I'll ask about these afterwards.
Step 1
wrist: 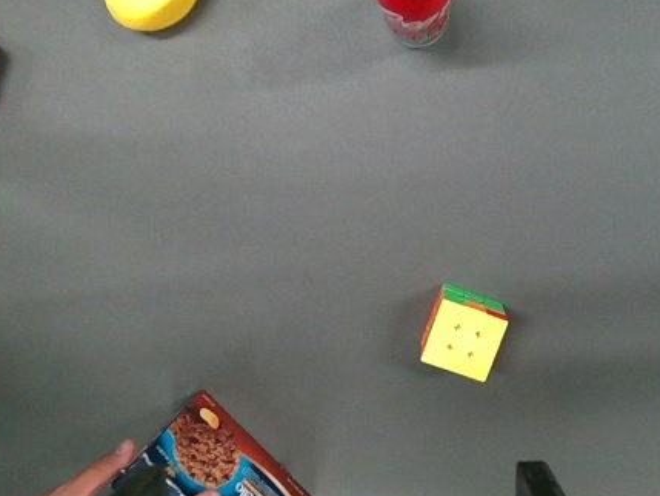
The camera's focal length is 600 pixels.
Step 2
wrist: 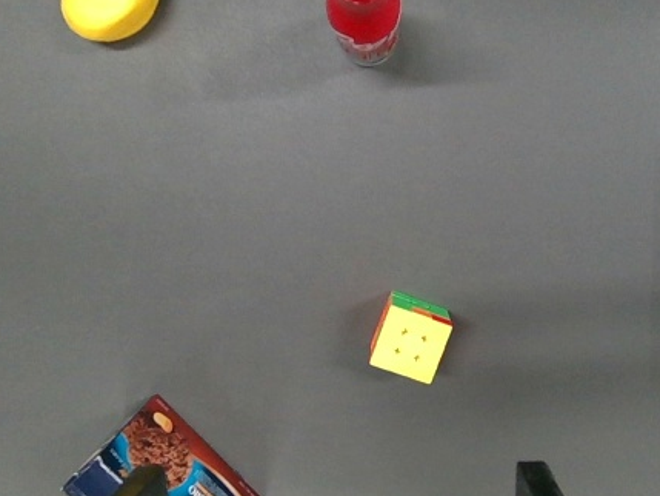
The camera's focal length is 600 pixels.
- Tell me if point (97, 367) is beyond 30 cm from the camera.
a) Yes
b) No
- a) Yes
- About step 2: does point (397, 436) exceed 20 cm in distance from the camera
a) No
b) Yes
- b) Yes
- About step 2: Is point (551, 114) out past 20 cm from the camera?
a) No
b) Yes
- b) Yes
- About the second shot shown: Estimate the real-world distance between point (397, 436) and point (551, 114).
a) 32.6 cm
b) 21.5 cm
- a) 32.6 cm
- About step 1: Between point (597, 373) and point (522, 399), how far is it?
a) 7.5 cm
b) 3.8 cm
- a) 7.5 cm
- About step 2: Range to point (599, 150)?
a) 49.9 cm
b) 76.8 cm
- a) 49.9 cm
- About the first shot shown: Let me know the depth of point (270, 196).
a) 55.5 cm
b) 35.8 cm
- a) 55.5 cm
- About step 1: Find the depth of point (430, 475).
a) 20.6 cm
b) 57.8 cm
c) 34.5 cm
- b) 57.8 cm
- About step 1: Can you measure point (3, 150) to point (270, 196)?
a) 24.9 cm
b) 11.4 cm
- a) 24.9 cm
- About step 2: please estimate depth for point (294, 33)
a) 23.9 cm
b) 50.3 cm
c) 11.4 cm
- b) 50.3 cm
